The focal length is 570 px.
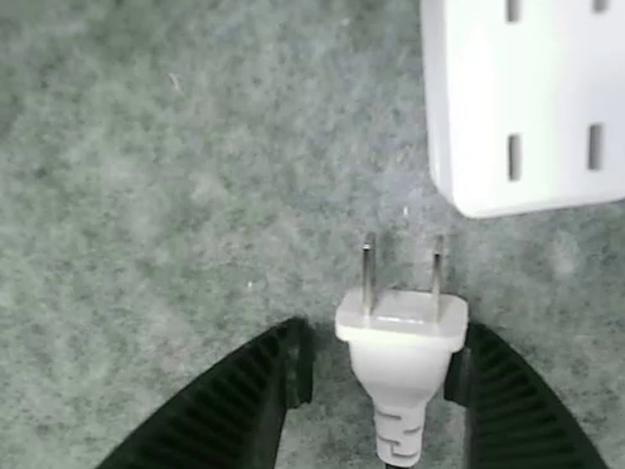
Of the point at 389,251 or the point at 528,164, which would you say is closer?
the point at 528,164

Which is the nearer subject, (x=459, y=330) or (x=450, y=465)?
(x=459, y=330)

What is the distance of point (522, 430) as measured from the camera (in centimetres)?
9.0

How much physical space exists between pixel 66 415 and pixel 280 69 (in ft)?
0.297

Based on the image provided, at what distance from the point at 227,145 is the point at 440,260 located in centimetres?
4.6

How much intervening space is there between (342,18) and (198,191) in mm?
41

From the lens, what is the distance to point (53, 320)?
0.123m

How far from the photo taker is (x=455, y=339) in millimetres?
108

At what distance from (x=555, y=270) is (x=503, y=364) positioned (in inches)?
0.92

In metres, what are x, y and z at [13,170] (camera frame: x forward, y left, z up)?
(0.111, 0.055, 0.012)

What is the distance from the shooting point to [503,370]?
0.343 feet

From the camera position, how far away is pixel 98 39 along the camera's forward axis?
0.101 metres

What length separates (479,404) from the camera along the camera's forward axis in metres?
0.097

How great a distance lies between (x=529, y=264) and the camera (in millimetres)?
113

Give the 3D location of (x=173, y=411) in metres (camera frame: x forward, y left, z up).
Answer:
(0.098, 0.023, -0.030)

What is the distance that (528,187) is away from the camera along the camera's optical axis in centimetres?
8.8

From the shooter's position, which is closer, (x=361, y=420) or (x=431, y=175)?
(x=431, y=175)

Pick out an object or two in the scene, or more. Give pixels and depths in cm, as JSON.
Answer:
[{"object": "white socket block", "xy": [537, 73], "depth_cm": 8.2}, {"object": "white plug", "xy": [401, 319], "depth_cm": 11.2}]
